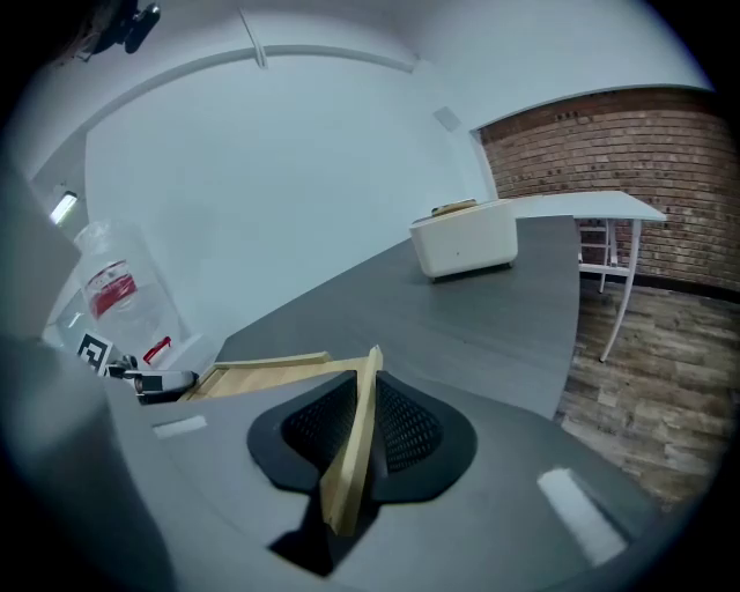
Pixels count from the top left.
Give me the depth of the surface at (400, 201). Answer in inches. Estimated at 37.6 inches.
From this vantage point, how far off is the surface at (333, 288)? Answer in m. 0.648 meters.
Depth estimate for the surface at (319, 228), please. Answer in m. Estimated at 0.749 meters.
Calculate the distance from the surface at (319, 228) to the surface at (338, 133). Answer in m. Roughly 0.534 meters.
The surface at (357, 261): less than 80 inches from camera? Yes.
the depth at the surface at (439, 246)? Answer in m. It's roughly 0.323 meters from the lens.
